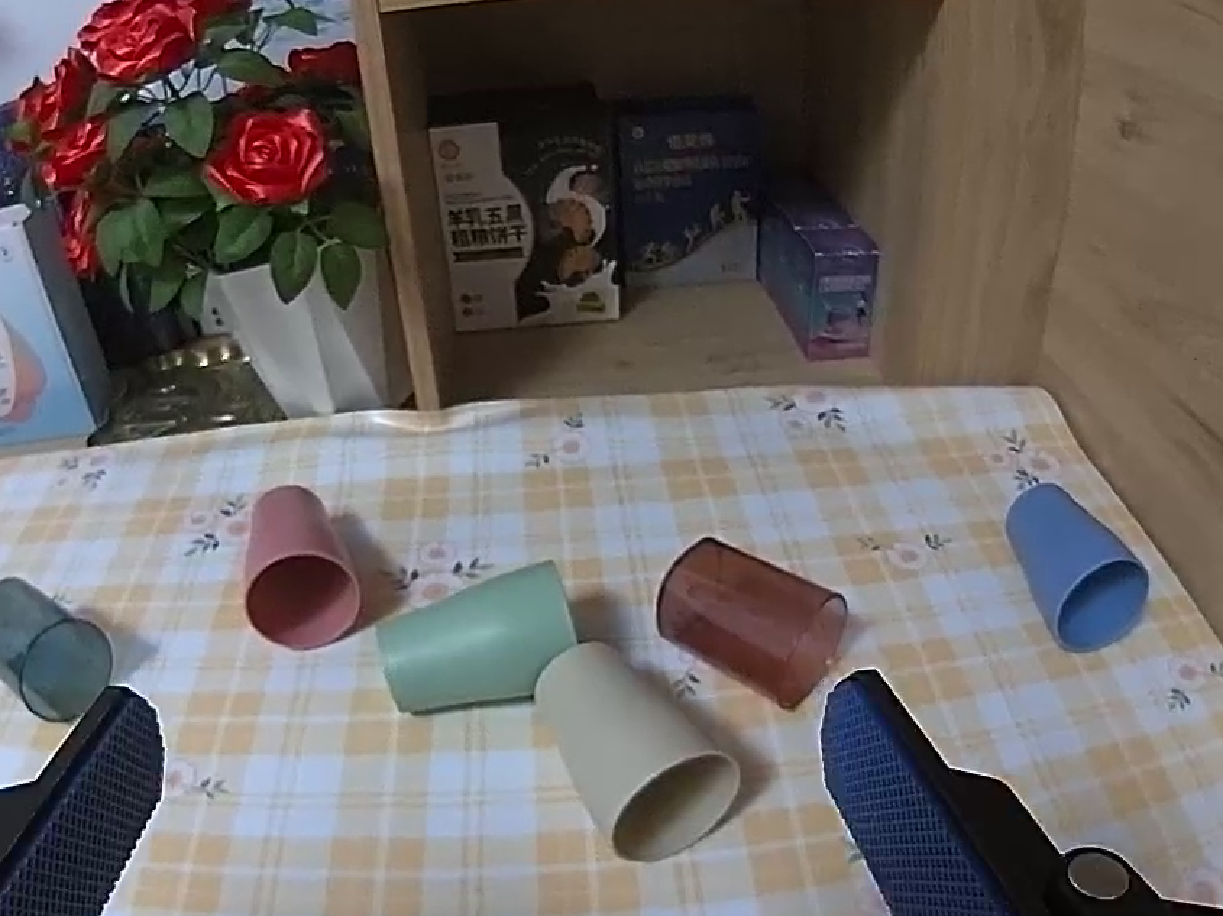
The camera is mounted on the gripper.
1. Suppose I flip the picture like a mirror. Where does the blue cup located at (1089, 586) land relative to the green cup located at (478, 646): left or right?
(a) left
(b) right
(a) left
2. Mirror the photo across its vertical centre line. From the blue cup located at (1089, 586), which way is the green cup located at (478, 646) now, right or left?
(a) left
(b) right
(b) right
